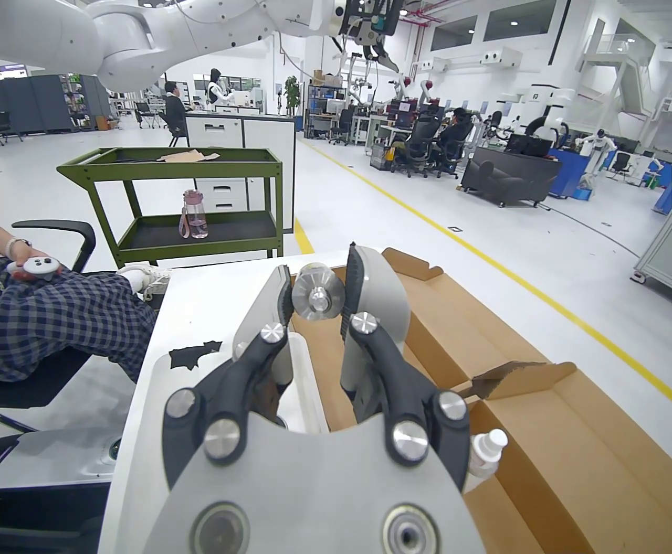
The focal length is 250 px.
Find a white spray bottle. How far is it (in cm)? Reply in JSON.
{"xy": [486, 445], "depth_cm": 22.1}
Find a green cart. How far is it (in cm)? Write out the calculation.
Location: (150, 239)
Edge pixels: (168, 148), (175, 257)
Apparent span = √((175 - 168)² + (257 - 148)²) = 109 px
Real span ≈ 46.1 cm
Depth = focal length × real span / apparent span = 250 × 46.1 / 109 = 105.7 cm
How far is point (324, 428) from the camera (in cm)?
26.1
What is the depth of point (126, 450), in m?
0.249
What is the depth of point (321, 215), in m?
2.523
